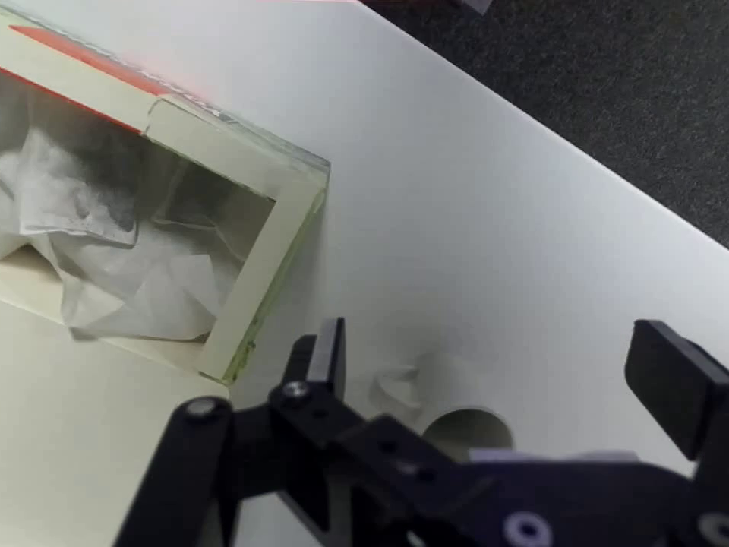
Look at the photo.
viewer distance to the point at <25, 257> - 34.0 centimeters
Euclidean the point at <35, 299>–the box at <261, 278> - 12.8 centimeters
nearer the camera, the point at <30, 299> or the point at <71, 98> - The point at <71, 98>
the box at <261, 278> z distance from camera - 29.4 centimeters
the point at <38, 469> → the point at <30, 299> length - 10.2 centimeters
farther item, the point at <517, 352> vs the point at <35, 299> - The point at <517, 352>
